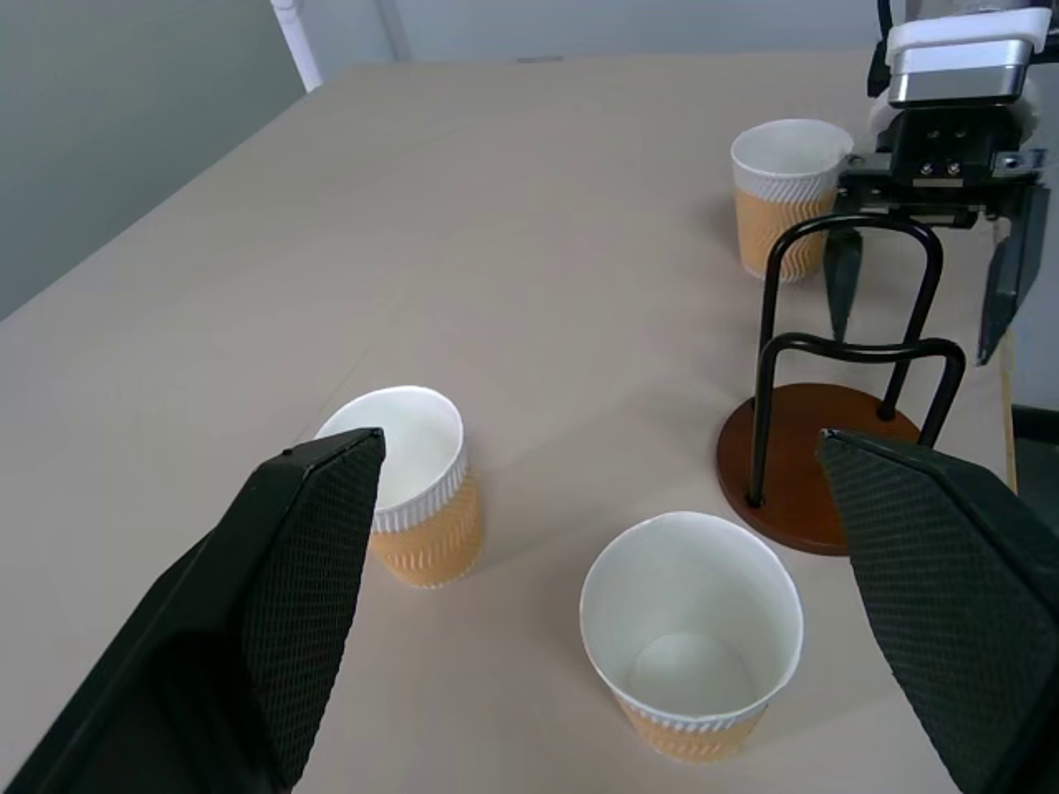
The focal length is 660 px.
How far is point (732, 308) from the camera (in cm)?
43.5
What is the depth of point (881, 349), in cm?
23.0
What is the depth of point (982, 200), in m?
0.276
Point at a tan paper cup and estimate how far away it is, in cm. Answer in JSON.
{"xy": [427, 516], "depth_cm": 28.2}
